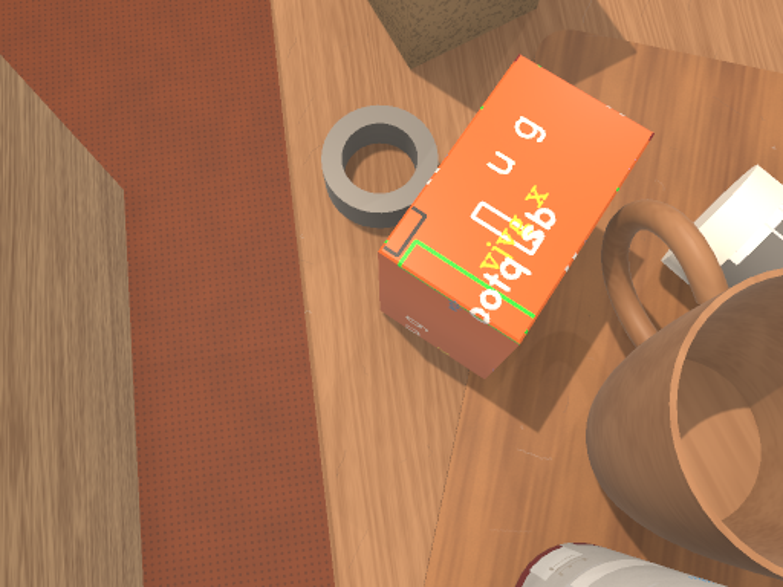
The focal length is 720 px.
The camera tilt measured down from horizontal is 76 degrees.
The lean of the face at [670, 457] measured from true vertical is 1 degree.
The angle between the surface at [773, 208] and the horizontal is 8 degrees.
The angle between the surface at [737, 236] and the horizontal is 29 degrees.
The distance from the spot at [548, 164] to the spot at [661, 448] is 9.4 cm.
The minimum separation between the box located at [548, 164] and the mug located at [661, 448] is 0.4 cm.
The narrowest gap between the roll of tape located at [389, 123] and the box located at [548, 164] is 1.0 cm.
